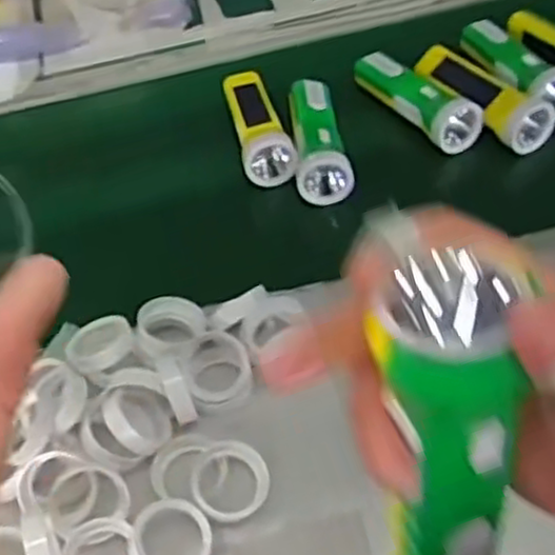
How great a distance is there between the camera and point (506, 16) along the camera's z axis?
861 millimetres

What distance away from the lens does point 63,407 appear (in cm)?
54.6

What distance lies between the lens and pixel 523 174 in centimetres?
79.7

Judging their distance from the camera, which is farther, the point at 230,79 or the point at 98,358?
the point at 230,79

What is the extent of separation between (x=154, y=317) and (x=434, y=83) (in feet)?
1.33

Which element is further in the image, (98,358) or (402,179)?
(402,179)

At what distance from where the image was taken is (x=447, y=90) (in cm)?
79.0

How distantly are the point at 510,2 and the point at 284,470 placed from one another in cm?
61.8

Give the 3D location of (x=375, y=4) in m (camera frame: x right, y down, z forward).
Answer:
(0.121, -0.337, 0.944)

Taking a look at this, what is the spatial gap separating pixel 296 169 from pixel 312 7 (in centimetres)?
34.6

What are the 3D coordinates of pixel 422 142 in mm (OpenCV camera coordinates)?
(150, -139, 787)

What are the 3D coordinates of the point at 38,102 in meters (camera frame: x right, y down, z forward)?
(-0.293, -0.214, 0.935)

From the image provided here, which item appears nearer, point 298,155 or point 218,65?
point 298,155

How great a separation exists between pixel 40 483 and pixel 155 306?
0.523ft

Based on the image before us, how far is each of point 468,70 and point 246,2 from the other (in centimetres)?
35.9

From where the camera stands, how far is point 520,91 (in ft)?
2.54

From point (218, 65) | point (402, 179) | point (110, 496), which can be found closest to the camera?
point (110, 496)

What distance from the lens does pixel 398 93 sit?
80.3 centimetres

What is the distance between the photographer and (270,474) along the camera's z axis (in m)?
0.54

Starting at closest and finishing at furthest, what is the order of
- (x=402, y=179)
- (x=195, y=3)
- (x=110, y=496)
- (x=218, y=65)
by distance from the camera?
(x=110, y=496), (x=402, y=179), (x=218, y=65), (x=195, y=3)

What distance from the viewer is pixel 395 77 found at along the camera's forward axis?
812 mm

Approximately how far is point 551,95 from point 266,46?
335mm

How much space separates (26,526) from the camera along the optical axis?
0.48 m
